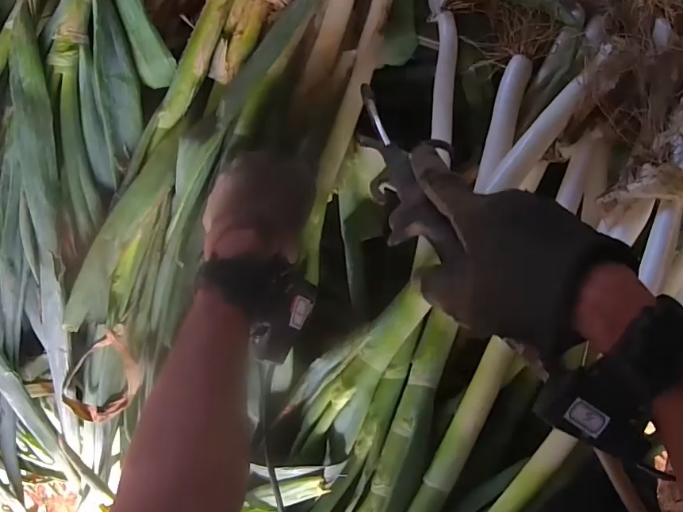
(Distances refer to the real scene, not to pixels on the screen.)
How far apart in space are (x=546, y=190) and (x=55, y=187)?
1.412 ft

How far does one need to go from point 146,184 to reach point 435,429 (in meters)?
0.324

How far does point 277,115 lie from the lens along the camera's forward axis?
1.491 ft

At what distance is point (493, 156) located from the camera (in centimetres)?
39.4

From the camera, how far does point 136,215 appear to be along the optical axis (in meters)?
0.411

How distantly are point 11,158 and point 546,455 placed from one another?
503 mm

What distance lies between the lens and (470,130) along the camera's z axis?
474mm

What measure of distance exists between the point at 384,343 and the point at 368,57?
0.271 metres

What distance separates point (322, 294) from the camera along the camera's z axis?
0.462 m

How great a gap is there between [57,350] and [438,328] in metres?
0.360

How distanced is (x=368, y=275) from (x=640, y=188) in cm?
25.4

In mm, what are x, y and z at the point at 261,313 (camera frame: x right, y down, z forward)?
(-56, 40, 336)

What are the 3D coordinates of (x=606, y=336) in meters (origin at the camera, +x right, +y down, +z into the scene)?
(0.132, 0.036, 0.212)

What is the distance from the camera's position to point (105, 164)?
41.7 centimetres

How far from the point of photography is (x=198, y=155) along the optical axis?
399mm

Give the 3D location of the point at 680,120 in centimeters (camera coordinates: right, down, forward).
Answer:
(28.0, -11.9, 31.9)

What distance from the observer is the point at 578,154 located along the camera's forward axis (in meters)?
0.370

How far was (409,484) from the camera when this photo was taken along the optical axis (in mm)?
346
